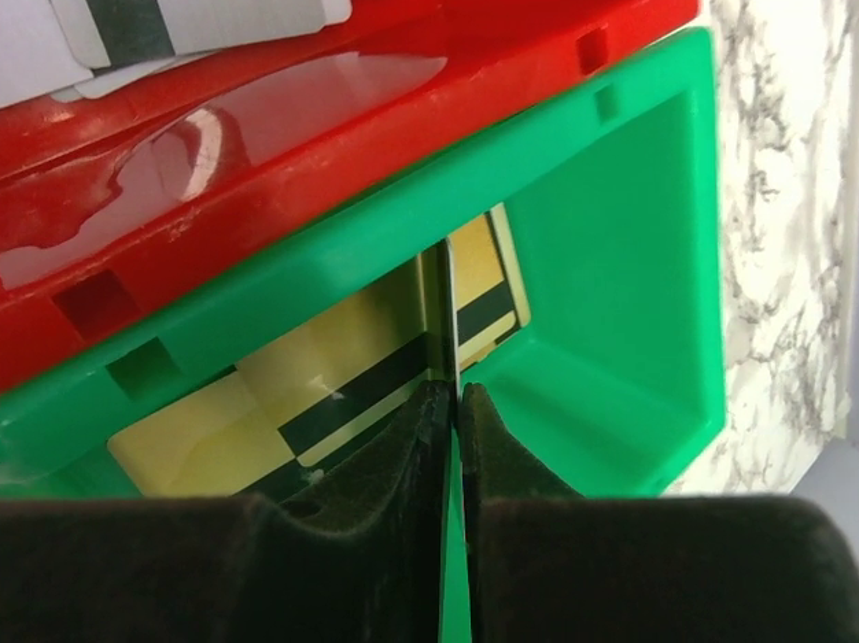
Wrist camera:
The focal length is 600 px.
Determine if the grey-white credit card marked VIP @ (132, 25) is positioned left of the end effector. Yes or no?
Yes.
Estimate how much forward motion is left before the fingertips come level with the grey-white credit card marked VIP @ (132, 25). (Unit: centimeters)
4.3 centimeters.
